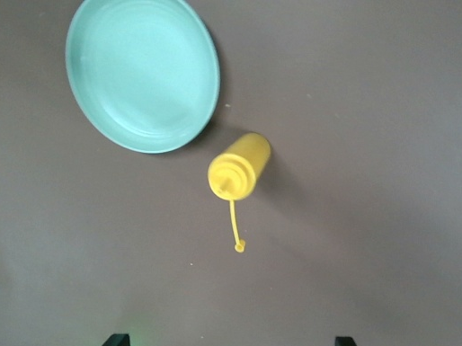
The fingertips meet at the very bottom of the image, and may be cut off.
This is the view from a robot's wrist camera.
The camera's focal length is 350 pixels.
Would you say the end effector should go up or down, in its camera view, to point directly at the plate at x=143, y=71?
Shift up.
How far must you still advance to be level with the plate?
0.312 meters in the pointing direction.
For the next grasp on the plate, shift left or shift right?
Left, as far as I can tell.
